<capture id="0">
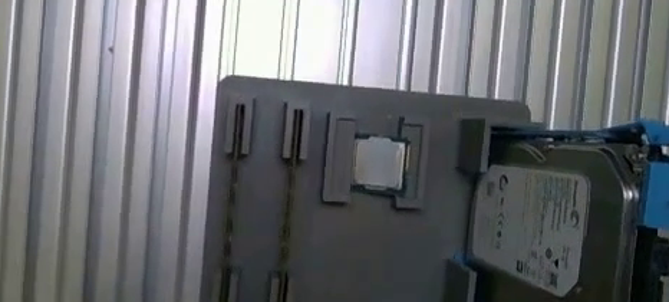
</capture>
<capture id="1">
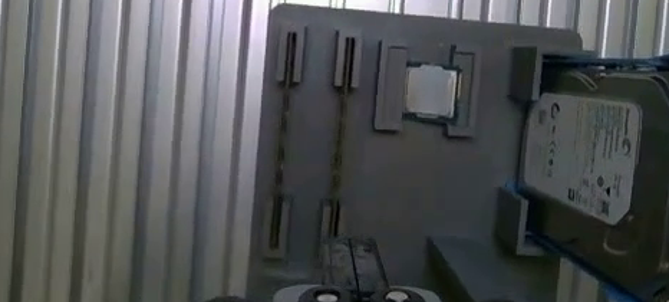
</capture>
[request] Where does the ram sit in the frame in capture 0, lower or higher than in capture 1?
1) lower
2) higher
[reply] 1
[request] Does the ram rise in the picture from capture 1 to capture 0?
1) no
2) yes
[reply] 1
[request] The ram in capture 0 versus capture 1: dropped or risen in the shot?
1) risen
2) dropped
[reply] 2
